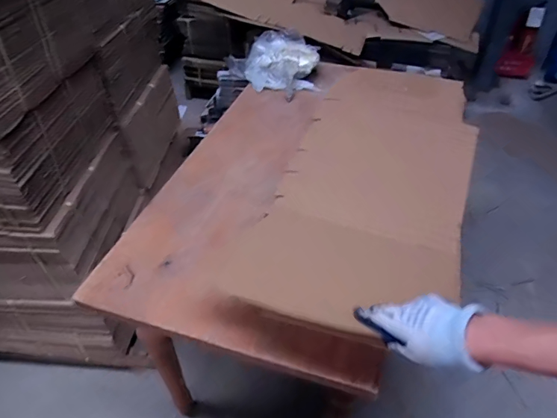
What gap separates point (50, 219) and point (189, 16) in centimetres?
183.8

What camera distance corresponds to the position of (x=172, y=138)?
1851 millimetres

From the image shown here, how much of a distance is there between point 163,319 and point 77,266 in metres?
0.517

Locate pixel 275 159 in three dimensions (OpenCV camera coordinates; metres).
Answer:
(-0.009, -0.134, 1.131)

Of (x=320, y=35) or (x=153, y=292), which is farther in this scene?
(x=320, y=35)

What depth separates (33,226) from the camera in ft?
3.465

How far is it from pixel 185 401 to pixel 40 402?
500mm

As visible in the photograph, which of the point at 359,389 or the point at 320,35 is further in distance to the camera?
the point at 320,35

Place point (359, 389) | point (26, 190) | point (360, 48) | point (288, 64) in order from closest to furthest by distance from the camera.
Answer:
point (359, 389), point (26, 190), point (288, 64), point (360, 48)

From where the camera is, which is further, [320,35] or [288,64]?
[320,35]

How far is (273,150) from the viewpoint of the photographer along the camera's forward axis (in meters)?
1.158

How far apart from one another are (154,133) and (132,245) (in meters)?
0.865

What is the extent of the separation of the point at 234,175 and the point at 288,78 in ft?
1.521

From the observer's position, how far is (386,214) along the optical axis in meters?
0.922

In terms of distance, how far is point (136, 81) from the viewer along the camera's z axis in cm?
150.9

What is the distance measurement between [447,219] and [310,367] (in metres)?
0.440

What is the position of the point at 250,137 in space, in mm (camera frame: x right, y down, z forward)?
(-81, -205, 1205)

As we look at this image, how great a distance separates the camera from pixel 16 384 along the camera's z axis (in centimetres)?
138.1

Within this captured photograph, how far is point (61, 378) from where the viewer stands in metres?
1.399

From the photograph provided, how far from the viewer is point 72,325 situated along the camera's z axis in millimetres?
1317

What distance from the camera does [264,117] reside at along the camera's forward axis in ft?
4.232

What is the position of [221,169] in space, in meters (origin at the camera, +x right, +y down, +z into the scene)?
(-0.150, -0.103, 1.102)

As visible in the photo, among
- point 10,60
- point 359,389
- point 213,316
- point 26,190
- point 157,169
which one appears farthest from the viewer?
point 157,169
